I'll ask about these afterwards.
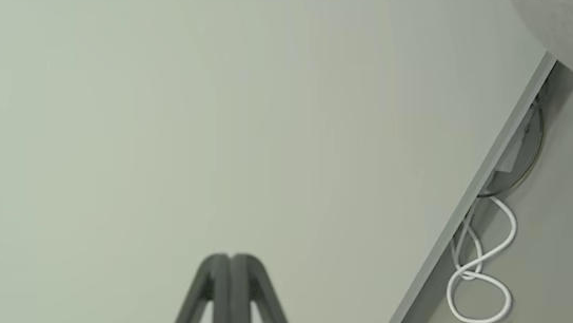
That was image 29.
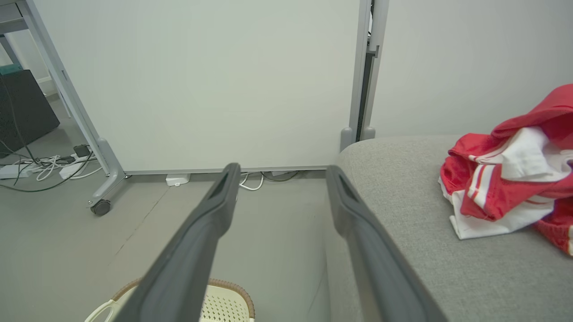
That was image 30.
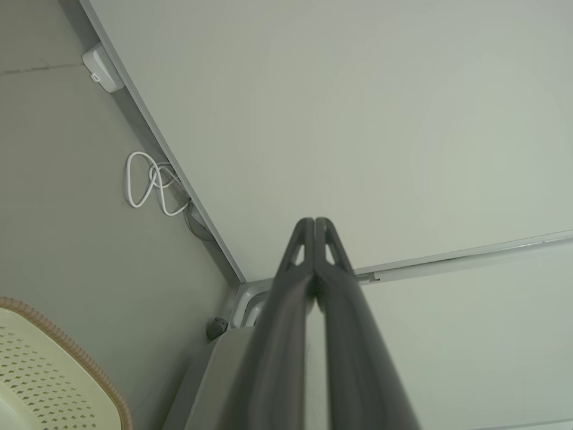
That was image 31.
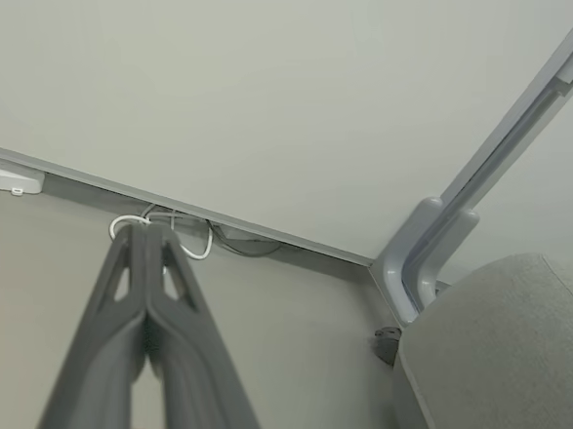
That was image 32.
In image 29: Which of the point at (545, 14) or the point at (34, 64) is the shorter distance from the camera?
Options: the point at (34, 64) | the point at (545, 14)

the point at (545, 14)

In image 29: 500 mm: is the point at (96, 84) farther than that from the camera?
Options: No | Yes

Yes

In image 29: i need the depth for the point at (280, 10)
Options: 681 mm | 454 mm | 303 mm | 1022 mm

681 mm

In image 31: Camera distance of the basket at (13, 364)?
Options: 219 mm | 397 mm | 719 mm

397 mm

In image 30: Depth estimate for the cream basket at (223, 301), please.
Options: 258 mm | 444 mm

444 mm

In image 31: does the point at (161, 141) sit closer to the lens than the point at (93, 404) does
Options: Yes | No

No

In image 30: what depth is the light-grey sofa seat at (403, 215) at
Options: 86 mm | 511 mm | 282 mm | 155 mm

282 mm

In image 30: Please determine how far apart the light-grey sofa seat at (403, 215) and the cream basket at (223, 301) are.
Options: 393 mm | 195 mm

393 mm

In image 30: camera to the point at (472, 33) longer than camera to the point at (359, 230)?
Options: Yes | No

Yes

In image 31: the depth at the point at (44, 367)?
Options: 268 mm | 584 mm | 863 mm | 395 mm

395 mm

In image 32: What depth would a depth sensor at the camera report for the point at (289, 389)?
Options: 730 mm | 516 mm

730 mm

